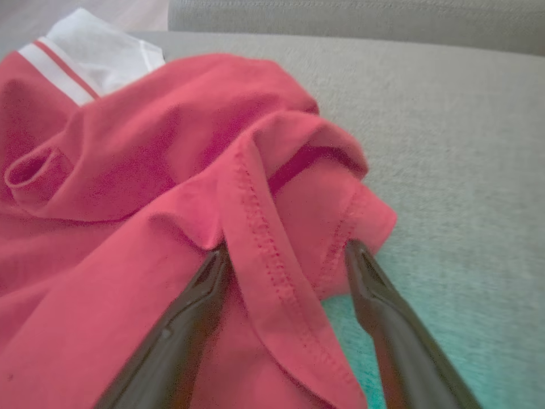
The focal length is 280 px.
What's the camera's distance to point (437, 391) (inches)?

Somewhere near 2.0 in.

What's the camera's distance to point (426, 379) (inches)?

Somewhere near 2.1 in.

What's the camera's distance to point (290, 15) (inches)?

Somewhere near 14.8 in.

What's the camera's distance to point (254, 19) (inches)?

Somewhere near 15.5 in.

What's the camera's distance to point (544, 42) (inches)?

Somewhere near 12.2 in.

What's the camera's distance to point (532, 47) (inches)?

Somewhere near 12.3 in.

